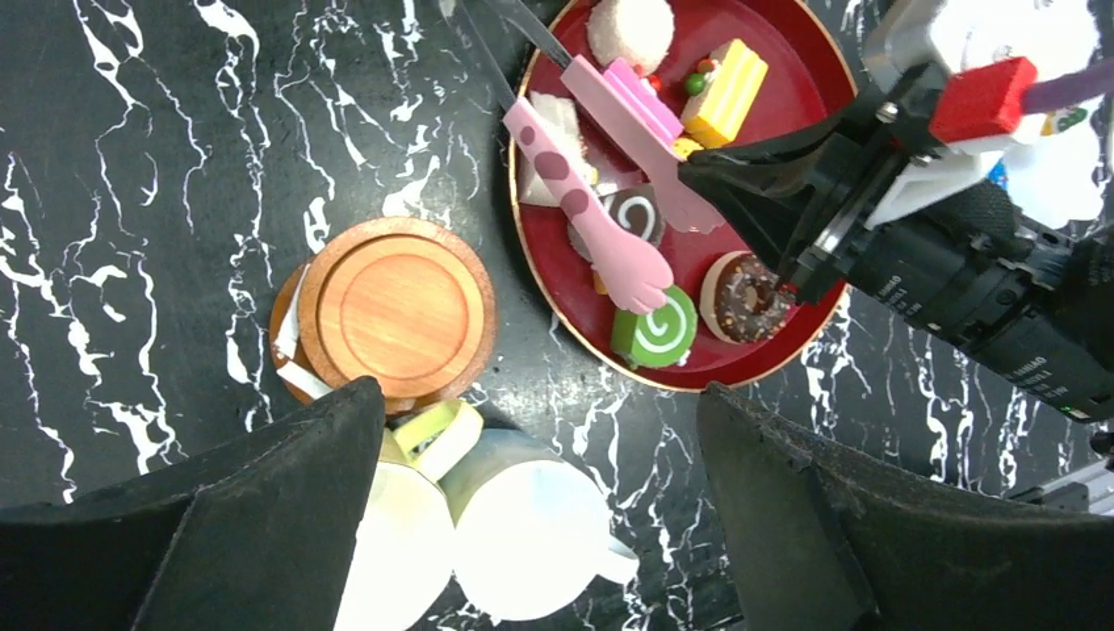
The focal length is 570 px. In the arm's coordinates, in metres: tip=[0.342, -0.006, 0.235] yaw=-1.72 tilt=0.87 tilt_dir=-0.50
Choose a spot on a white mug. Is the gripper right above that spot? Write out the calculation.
White mug: pixel (527, 506)
Where the gripper would land: (419, 330)
Offset right in the image ~ 0.050 m
Offset up in the image ~ -0.094 m
Image right, in the arm's axes = (cos(yaw), sin(yaw)) = (cos(-1.72), sin(-1.72)) = (-0.149, -0.989)
Image up, in the arm's axes = (-sin(yaw), cos(yaw)) = (0.989, -0.149)
Move = offset right * image right + offset up * image up = 0.050 * (-0.149, -0.989) + (-0.094) * (0.989, -0.149) = (-0.100, -0.035) m
Target = tip + move = (0.342, -0.006) + (-0.100, -0.035) = (0.242, -0.041) m
Distance to move = sqrt((-0.100)**2 + (-0.035)**2) = 0.106 m
Lined up (within 0.02 m)? 0.106 >= 0.02, so no
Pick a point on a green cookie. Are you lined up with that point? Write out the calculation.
Green cookie: pixel (652, 338)
Where the gripper would land: (419, 330)
Offset right in the image ~ 0.151 m
Offset up in the image ~ -0.010 m
Image right, in the arm's axes = (cos(yaw), sin(yaw)) = (cos(-1.72), sin(-1.72)) = (-0.149, -0.989)
Image up, in the arm's axes = (-sin(yaw), cos(yaw)) = (0.989, -0.149)
Move = offset right * image right + offset up * image up = 0.151 * (-0.149, -0.989) + (-0.010) * (0.989, -0.149) = (-0.032, -0.148) m
Target = tip + move = (0.342, -0.006) + (-0.032, -0.148) = (0.310, -0.154) m
Distance to move = sqrt((-0.032)**2 + (-0.148)**2) = 0.151 m
Lined up (within 0.02 m)? 0.151 >= 0.02, so no
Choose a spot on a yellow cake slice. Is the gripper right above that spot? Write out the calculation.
Yellow cake slice: pixel (713, 115)
Where the gripper would land: (419, 330)
Offset right in the image ~ 0.201 m
Offset up in the image ~ 0.141 m
Image right, in the arm's axes = (cos(yaw), sin(yaw)) = (cos(-1.72), sin(-1.72)) = (-0.149, -0.989)
Image up, in the arm's axes = (-sin(yaw), cos(yaw)) = (0.989, -0.149)
Move = offset right * image right + offset up * image up = 0.201 * (-0.149, -0.989) + 0.141 * (0.989, -0.149) = (0.109, -0.220) m
Target = tip + move = (0.342, -0.006) + (0.109, -0.220) = (0.451, -0.226) m
Distance to move = sqrt(0.109**2 + (-0.220)**2) = 0.246 m
Lined up (within 0.02 m)? 0.246 >= 0.02, so no
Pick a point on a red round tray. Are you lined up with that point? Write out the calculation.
Red round tray: pixel (805, 91)
Where the gripper would land: (419, 330)
Offset right in the image ~ 0.311 m
Offset up in the image ~ 0.179 m
Image right, in the arm's axes = (cos(yaw), sin(yaw)) = (cos(-1.72), sin(-1.72)) = (-0.149, -0.989)
Image up, in the arm's axes = (-sin(yaw), cos(yaw)) = (0.989, -0.149)
Move = offset right * image right + offset up * image up = 0.311 * (-0.149, -0.989) + 0.179 * (0.989, -0.149) = (0.131, -0.334) m
Target = tip + move = (0.342, -0.006) + (0.131, -0.334) = (0.473, -0.340) m
Distance to move = sqrt(0.131**2 + (-0.334)**2) = 0.359 m
Lined up (within 0.02 m)? 0.359 >= 0.02, so no
